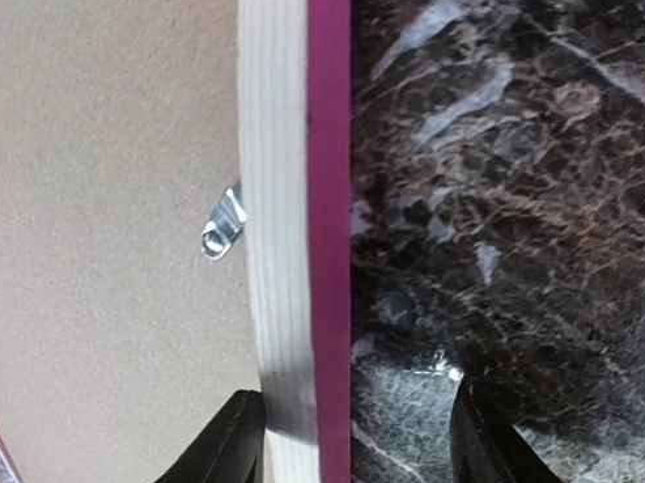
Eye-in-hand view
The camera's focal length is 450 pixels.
Find the gripper displacement, left-right and up-down in the camera view, that aligns it with the small metal clip at (228,219). Use inches. Digits only. Use signs: + is right and up.
Answer:
-1.3, +1.3
What is the depth gap between the gripper fingertips and the small metal clip at (228,219), along the approach direction only? Use inches. Digits only.
Answer:
1.3
